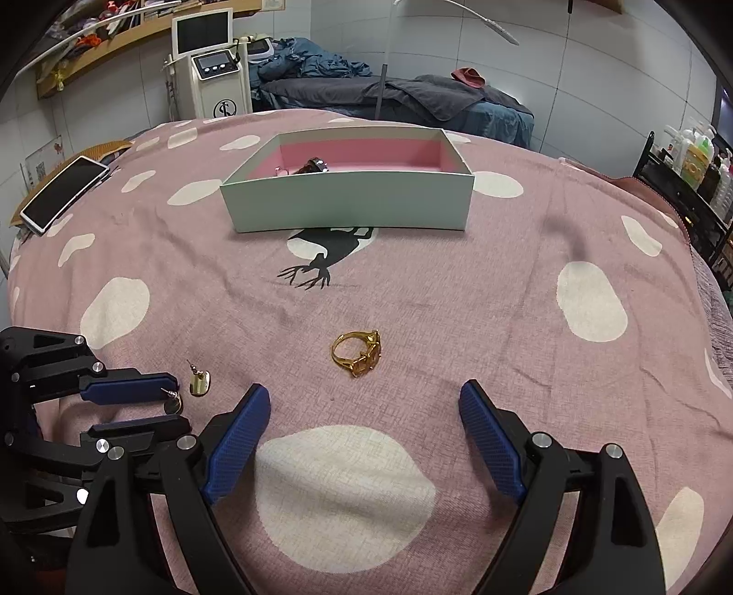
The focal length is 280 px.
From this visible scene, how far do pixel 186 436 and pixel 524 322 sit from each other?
0.167m

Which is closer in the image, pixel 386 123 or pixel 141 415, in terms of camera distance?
pixel 141 415

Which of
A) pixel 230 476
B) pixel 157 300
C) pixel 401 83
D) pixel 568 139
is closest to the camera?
pixel 230 476

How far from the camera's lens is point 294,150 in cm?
29.6

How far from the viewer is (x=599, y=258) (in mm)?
174

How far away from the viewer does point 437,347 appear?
136 millimetres

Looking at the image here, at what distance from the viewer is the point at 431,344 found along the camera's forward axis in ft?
0.453

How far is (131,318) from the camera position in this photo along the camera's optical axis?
14.6cm

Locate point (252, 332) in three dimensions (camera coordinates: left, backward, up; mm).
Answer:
(63, -148, -13)

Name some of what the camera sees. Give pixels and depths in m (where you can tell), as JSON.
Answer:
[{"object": "white machine", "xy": [215, 68]}, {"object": "tablet", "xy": [62, 192]}, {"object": "mint box", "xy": [347, 201], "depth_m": 0.199}, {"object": "gold ring", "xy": [358, 352]}]

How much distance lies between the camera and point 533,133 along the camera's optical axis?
97.5 cm

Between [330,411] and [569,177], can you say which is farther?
[569,177]

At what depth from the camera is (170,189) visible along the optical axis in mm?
280

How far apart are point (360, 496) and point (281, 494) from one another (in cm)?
3.1

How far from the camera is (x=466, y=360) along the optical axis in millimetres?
130

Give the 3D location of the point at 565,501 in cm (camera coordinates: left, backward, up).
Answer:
(-8.2, -7.2, -7.9)

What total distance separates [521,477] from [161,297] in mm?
224

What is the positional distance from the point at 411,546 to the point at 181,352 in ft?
0.498
